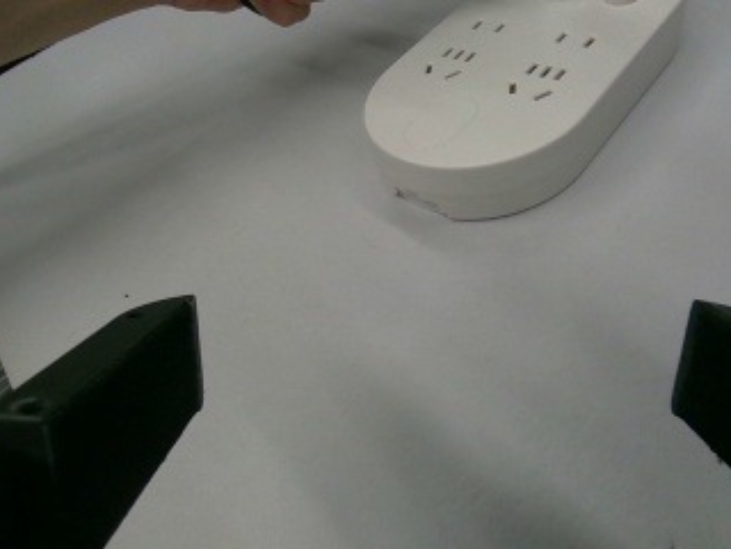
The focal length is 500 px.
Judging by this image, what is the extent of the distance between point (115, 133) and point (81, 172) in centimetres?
3.7

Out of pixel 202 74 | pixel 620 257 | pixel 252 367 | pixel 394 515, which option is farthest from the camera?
pixel 202 74

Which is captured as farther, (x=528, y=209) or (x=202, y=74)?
(x=202, y=74)

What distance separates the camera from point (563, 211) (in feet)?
0.643

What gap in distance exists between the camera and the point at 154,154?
31.5 cm

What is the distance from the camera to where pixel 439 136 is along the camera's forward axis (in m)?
0.197

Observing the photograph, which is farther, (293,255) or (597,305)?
(293,255)

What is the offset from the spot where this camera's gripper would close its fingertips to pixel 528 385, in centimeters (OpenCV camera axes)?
(4.1, 2.8, 4.9)

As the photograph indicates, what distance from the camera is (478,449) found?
6.08 inches

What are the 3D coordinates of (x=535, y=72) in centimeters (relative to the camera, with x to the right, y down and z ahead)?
(7.1, -8.4, 20.2)

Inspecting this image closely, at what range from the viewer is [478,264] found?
0.636 ft

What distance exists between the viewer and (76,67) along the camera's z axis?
1.442 feet

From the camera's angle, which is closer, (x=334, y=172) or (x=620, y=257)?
(x=620, y=257)

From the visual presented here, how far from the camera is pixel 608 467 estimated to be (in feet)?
0.460

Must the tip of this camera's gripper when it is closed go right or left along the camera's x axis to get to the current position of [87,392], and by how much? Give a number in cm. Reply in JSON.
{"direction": "left", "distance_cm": 5.0}

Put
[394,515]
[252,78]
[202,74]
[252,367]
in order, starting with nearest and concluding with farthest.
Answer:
1. [394,515]
2. [252,367]
3. [252,78]
4. [202,74]

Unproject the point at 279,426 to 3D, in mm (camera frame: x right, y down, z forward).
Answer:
(-31, 55, 180)

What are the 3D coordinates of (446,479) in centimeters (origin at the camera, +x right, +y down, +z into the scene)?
(2.5, 6.3, 15.2)

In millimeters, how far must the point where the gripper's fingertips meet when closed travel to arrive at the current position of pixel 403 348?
74

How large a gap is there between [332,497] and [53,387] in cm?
11.4

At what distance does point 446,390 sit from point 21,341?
0.214 metres

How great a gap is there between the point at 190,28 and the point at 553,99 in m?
0.341

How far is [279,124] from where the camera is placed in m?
0.292

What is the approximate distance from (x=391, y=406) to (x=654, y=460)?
3.20 inches

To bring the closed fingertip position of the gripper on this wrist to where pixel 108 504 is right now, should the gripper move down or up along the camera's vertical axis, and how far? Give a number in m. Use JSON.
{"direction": "down", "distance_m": 0.023}

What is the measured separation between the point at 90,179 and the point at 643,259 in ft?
1.039

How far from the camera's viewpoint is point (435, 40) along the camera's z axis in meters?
0.239
